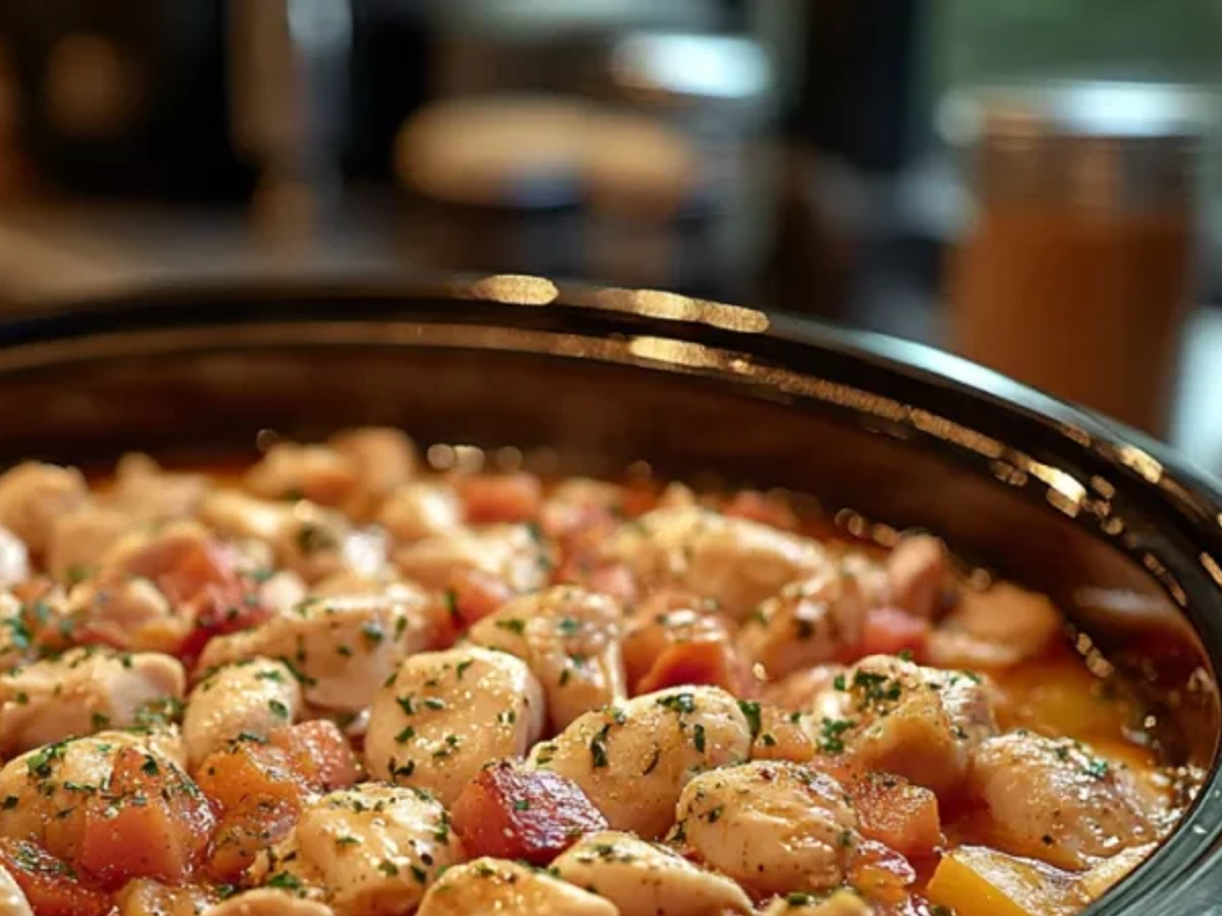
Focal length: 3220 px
Compute the real length of the jar lid at (1086, 141). Answer in inches. Number only.
2.7
Camera-to-jar lid at (1086, 141) range (inches)? Number only.
32.1
